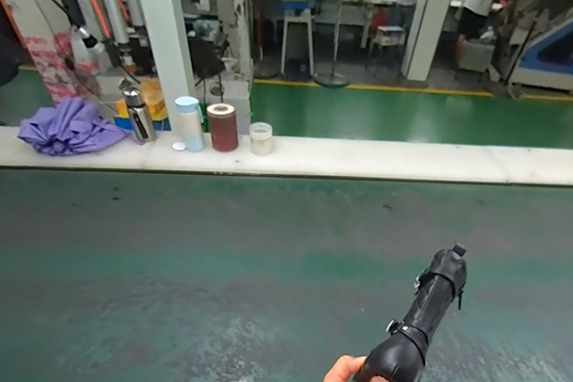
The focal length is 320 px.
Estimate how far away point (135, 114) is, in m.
1.157
